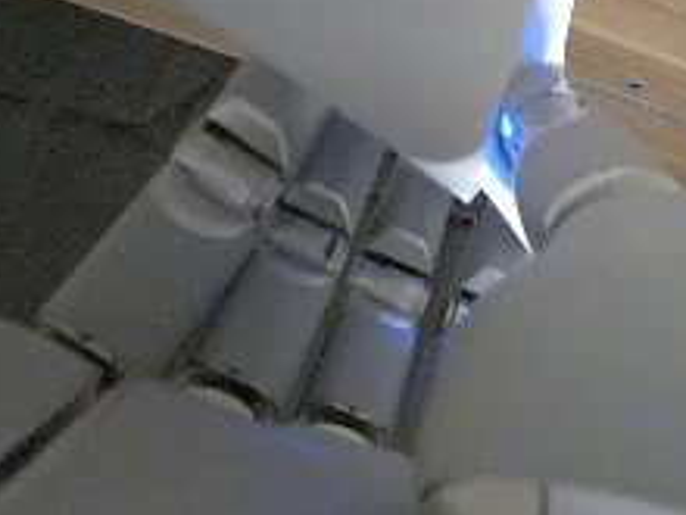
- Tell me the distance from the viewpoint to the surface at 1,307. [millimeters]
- About 711 millimeters.
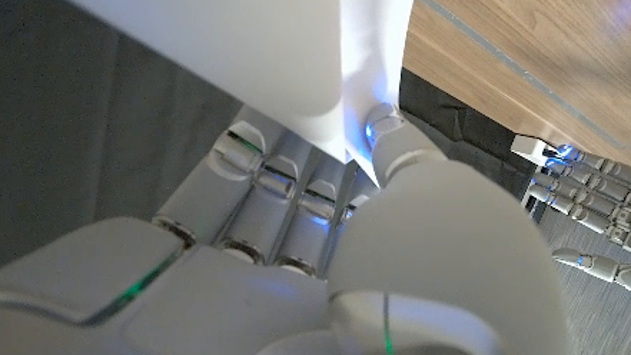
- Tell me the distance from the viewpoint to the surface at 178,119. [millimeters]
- About 665 millimeters.
